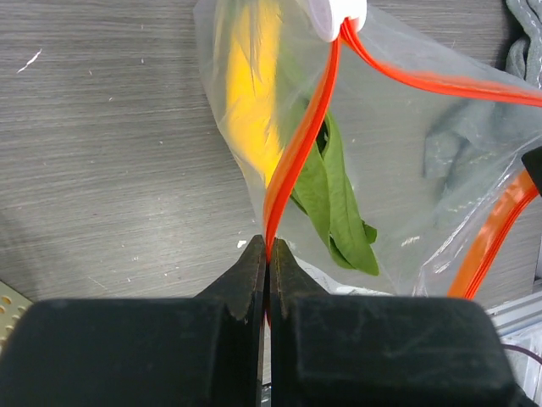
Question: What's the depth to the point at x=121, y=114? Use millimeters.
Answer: 289

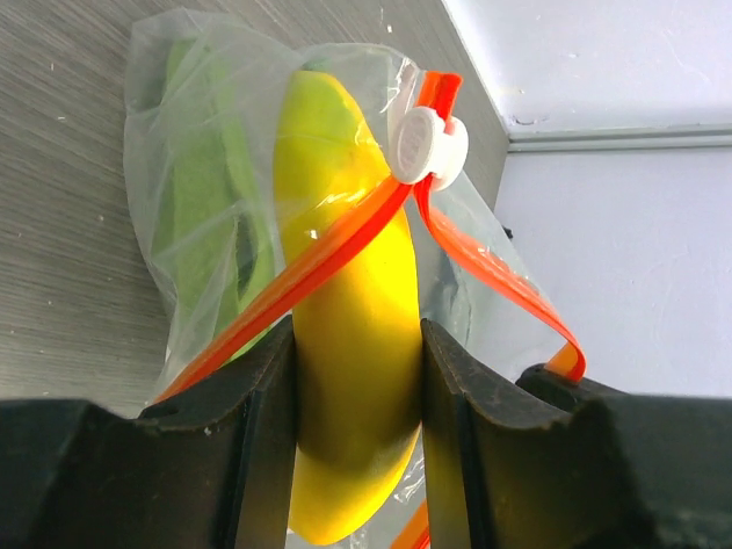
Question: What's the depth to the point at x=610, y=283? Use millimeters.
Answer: 698

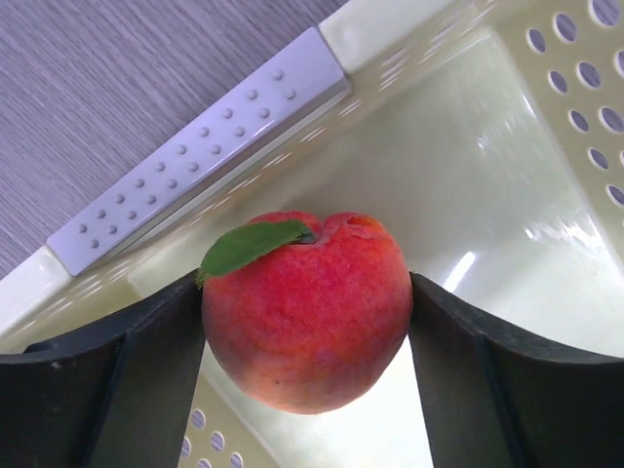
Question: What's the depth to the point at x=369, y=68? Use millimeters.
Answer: 82

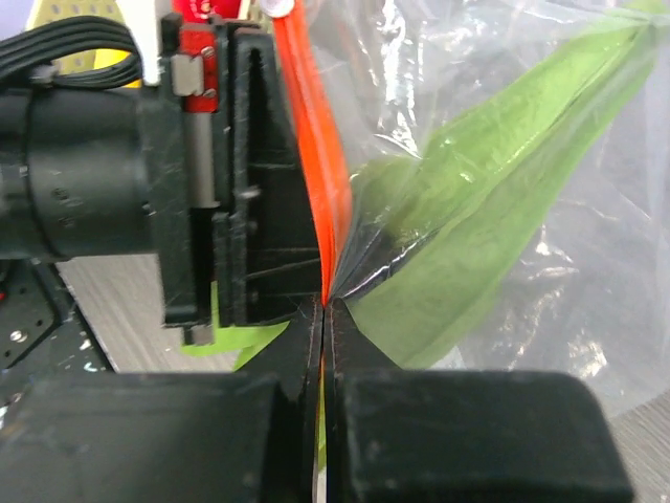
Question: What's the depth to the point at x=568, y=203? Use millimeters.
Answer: 268

